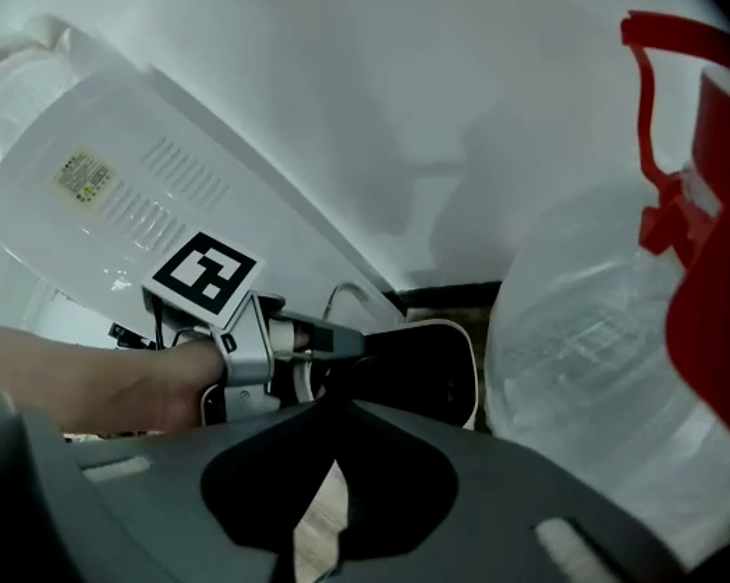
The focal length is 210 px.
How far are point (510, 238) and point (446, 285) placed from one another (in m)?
0.197

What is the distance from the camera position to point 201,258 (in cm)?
11.8

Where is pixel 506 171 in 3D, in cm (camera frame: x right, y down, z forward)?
(17.9, -15.0, 22.3)

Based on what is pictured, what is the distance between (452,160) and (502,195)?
88mm

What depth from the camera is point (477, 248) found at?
358 mm

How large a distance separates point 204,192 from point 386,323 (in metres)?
0.479

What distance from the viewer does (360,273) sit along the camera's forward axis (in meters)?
0.464

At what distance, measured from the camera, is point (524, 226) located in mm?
284

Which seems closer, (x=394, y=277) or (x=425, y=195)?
(x=425, y=195)

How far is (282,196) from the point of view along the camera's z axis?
308 mm

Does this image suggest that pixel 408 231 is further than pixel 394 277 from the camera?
No

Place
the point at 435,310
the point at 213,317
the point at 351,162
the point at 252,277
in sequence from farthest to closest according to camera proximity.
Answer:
1. the point at 435,310
2. the point at 351,162
3. the point at 252,277
4. the point at 213,317

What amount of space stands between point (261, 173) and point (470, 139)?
11.36 inches

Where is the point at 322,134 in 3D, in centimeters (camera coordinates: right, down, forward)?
(-5.1, -20.5, 23.5)

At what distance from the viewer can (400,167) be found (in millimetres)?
261

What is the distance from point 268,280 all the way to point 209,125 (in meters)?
0.250

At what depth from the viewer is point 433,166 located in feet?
0.813

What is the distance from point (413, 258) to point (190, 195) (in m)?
0.397

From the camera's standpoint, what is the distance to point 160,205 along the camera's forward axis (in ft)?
0.574

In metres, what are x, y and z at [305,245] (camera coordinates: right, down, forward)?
(-0.101, -0.080, 0.350)

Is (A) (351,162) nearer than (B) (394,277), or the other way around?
(A) (351,162)

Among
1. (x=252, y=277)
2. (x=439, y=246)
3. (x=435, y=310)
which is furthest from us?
(x=435, y=310)

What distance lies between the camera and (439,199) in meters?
0.292
